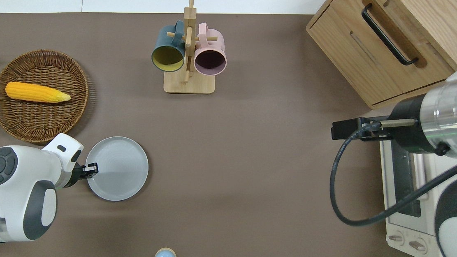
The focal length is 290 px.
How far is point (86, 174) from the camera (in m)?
0.792
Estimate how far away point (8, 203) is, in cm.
49.5
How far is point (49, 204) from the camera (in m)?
0.549
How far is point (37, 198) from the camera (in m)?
0.522
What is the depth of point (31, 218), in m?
0.509
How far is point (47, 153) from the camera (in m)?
0.601
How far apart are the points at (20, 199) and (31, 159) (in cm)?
7.1
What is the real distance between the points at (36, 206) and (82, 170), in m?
0.207
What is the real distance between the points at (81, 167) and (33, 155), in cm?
18.8
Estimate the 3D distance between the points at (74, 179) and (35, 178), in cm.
16.0
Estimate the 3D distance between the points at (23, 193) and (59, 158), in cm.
12.5
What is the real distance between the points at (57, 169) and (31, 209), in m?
0.108
